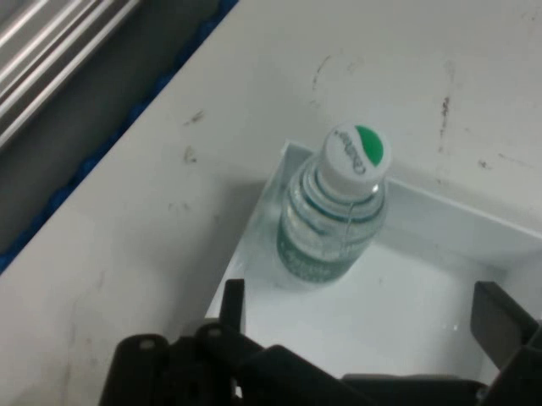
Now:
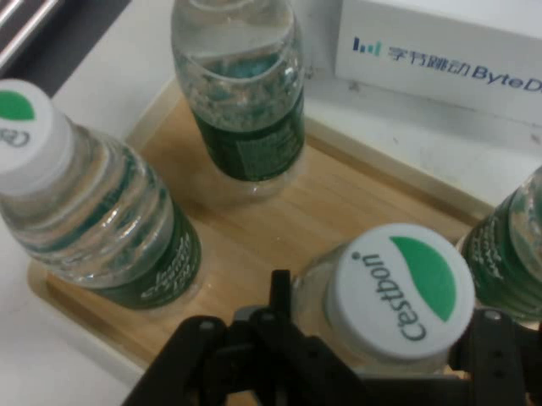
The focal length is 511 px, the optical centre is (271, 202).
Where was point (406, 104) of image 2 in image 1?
out of view
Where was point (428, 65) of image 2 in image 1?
out of view
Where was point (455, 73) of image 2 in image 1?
out of view
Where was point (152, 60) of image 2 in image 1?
[1, 379]
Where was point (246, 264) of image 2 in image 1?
out of view
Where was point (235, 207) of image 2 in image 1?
out of view
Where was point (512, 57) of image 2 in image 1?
out of view
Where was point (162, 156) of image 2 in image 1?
out of view
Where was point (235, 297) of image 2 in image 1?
out of view
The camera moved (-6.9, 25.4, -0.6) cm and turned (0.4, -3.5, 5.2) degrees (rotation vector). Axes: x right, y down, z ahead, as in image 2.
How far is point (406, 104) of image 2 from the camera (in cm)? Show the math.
In image 1: out of view, so can't triangulate
Depth: about 36.1 cm
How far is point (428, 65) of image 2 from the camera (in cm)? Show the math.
In image 1: out of view, so can't triangulate
Depth: about 33.0 cm
